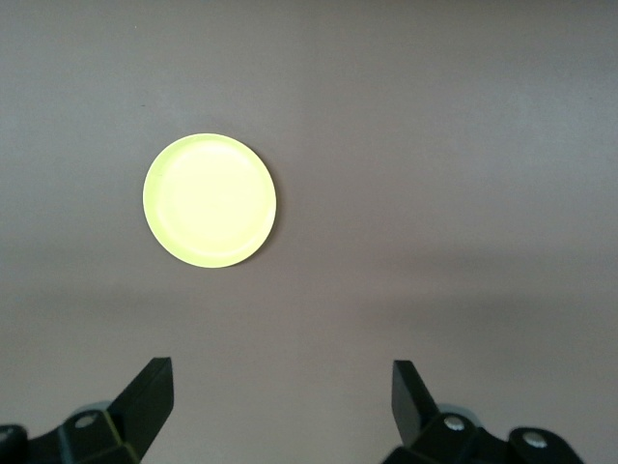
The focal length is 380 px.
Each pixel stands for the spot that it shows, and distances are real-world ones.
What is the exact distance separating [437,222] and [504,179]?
10.7 cm

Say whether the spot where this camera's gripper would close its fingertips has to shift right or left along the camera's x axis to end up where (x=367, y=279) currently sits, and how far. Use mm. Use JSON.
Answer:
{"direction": "right", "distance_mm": 91}

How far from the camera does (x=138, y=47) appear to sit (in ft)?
1.65

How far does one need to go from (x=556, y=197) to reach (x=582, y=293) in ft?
0.48

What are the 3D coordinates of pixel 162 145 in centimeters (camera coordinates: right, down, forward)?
(-20.8, -12.3, 52.0)

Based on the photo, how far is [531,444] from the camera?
9.3 cm

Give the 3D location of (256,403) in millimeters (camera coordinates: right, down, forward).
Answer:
(-85, 262, 575)

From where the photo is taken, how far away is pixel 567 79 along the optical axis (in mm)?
490

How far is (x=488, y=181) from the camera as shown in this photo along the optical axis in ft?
1.68

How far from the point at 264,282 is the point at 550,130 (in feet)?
1.47

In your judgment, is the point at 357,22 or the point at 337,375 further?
the point at 337,375

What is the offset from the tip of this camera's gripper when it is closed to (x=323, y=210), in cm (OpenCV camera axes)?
(2.8, -9.2, 36.3)

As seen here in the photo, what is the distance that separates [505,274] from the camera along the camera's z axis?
0.53 m

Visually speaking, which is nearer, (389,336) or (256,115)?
(256,115)

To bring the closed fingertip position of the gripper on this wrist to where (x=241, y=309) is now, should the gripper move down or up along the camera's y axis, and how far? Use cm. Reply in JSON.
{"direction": "down", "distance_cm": 5.3}

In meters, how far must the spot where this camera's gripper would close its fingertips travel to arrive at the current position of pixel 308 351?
0.41

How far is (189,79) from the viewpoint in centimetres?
50.6

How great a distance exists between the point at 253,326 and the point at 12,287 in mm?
370

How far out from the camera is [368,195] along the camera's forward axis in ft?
1.71

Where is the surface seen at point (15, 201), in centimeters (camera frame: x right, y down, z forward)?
(-43.0, -4.7, 53.9)

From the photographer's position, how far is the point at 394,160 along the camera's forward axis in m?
0.51

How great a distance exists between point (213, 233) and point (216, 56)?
0.788 ft

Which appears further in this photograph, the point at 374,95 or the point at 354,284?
the point at 354,284

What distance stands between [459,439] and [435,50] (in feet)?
1.66

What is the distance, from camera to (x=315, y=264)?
1.766 ft
